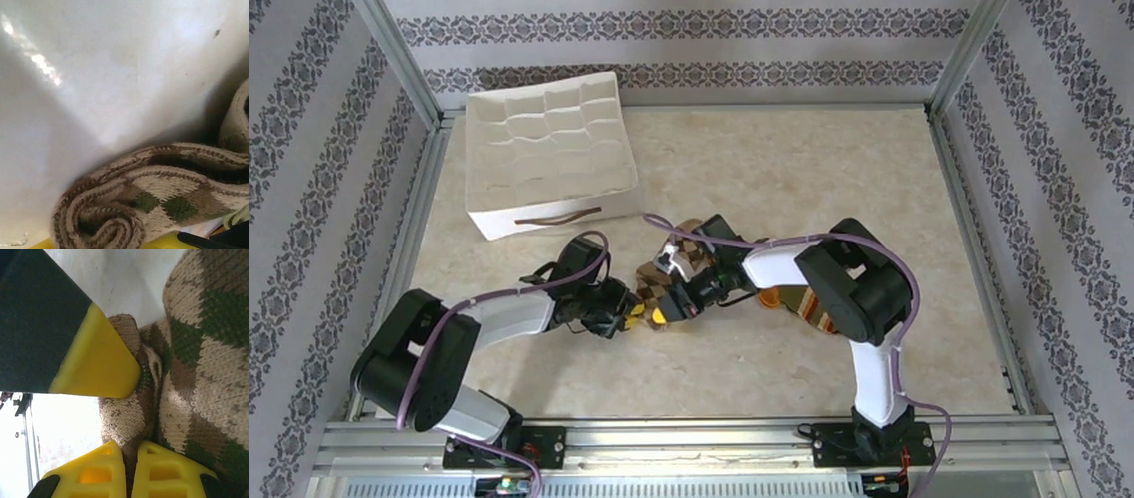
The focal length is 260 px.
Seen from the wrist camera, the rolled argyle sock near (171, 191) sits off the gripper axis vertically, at 1.1 inches up.
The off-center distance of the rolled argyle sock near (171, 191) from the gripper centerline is 0.9 inches right.
